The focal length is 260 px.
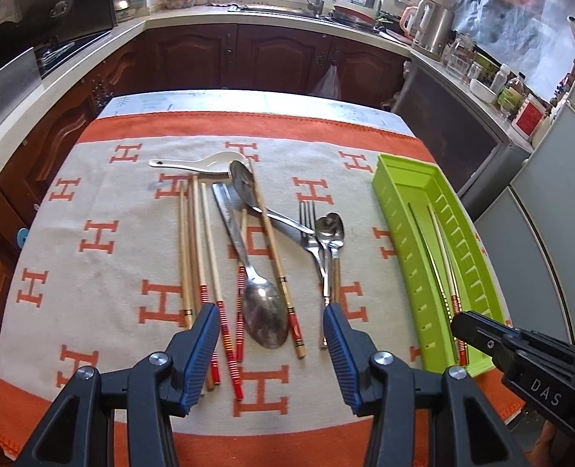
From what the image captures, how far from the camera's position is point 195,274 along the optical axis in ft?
0.773

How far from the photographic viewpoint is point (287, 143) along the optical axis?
381 mm

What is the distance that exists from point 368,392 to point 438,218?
0.356 m

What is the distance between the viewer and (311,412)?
18.4 cm

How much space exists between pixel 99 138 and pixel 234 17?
2.338ft

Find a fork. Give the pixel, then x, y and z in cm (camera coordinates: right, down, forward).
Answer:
(311,241), at (2.6, 0.9, 28.2)

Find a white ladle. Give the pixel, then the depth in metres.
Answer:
[203, 164], 0.314 metres

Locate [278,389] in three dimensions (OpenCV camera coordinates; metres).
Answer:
(-0.006, 0.131, 0.192)

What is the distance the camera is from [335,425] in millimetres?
179

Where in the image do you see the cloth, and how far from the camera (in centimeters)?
(109, 267), 22.1 centimeters

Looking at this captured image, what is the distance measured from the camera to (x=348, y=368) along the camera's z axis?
0.076 metres

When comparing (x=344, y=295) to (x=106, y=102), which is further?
(x=106, y=102)

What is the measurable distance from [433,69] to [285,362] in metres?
1.055

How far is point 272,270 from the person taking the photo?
25.6 cm

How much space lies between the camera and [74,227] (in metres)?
0.235

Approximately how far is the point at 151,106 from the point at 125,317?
1.291 ft

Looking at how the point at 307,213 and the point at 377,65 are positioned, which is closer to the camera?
the point at 307,213

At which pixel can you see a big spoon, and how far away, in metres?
[264,314], 0.219 metres

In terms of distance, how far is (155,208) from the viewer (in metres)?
0.273

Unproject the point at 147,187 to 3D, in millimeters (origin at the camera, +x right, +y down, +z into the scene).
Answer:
(-172, -58, 288)
